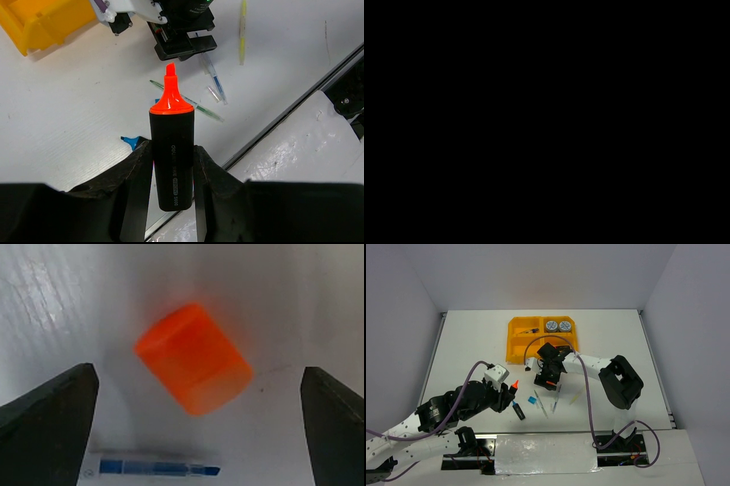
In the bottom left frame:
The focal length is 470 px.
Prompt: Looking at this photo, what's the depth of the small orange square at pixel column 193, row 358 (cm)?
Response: 14.7 centimetres from the camera.

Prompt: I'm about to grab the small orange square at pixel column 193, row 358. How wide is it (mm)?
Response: Approximately 36 millimetres.

